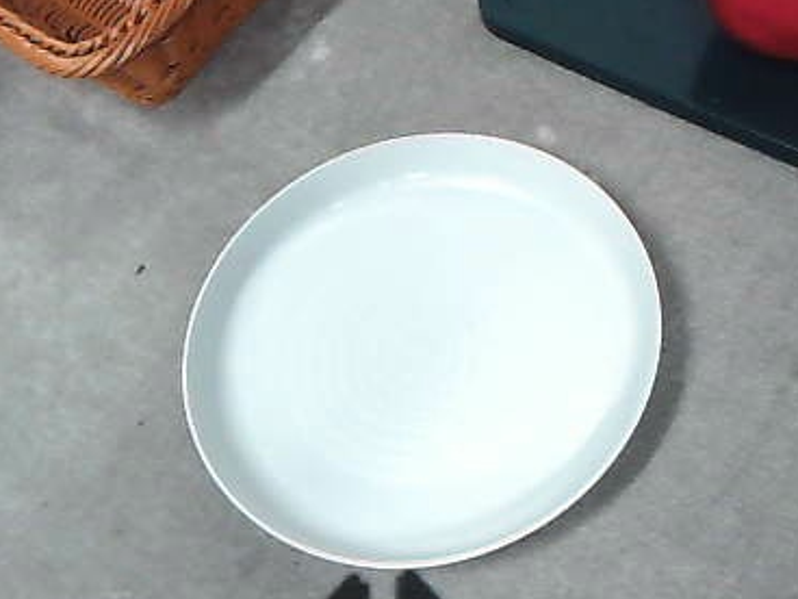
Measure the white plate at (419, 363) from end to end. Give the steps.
Physical size ≈ 18.4 cm
Opposite edges: (192, 427), (653, 273)
Size in the image = √((653 − 192)² + (427 − 273)²) = 486 px
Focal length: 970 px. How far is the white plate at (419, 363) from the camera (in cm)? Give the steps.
Depth = focal length × physical size ÷ size in the image = 970 × 18.4 ÷ 486 = 36.7 cm
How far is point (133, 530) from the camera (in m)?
0.39
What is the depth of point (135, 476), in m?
0.40
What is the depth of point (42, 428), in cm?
41.8
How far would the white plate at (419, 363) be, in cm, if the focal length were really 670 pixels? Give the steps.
Depth = focal length × physical size ÷ size in the image = 670 × 18.4 ÷ 486 = 25.4 cm
